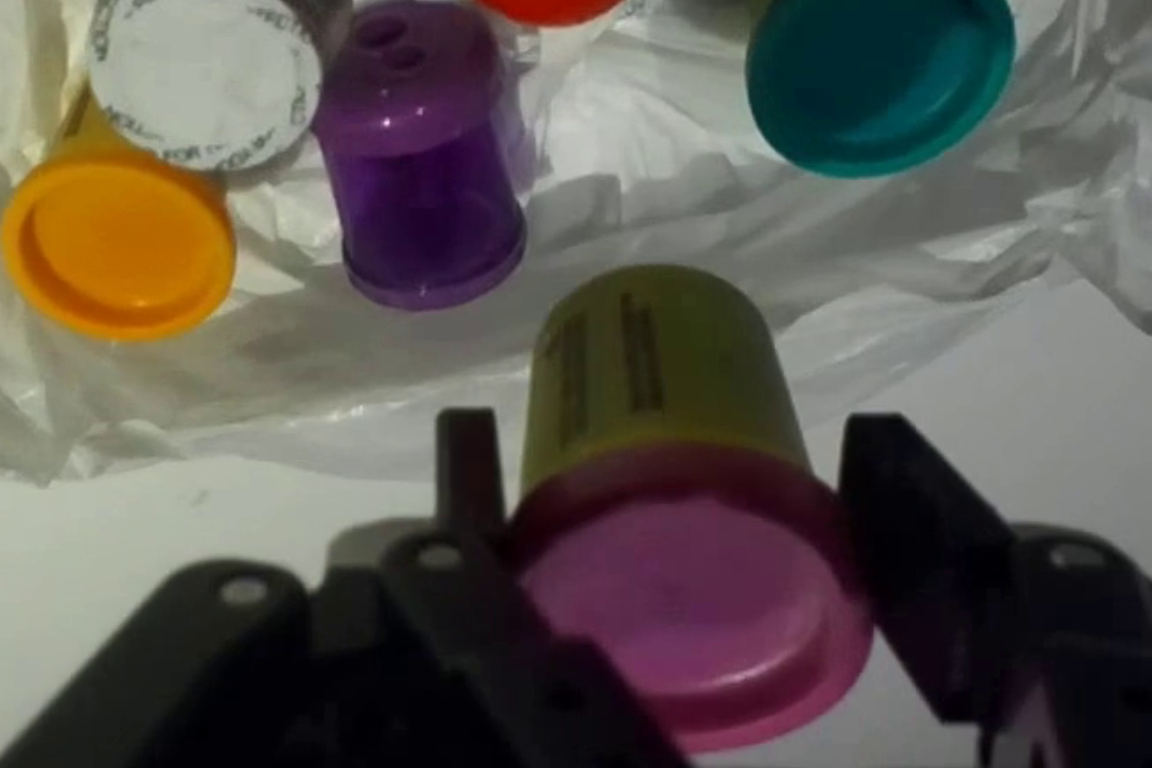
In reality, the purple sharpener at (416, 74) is 4cm wide.
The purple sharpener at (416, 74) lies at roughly 27cm from the camera.
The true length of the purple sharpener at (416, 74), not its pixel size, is 7cm.
